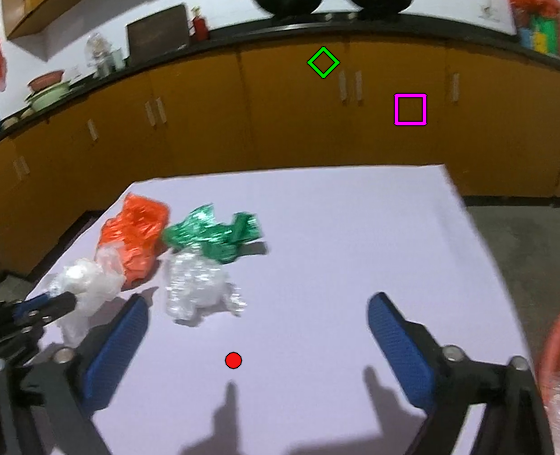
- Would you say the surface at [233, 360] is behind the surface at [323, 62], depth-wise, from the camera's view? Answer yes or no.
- no
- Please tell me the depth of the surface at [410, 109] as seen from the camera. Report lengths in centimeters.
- 86.6 centimetres
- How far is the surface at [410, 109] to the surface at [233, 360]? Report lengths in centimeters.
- 99.8 centimetres
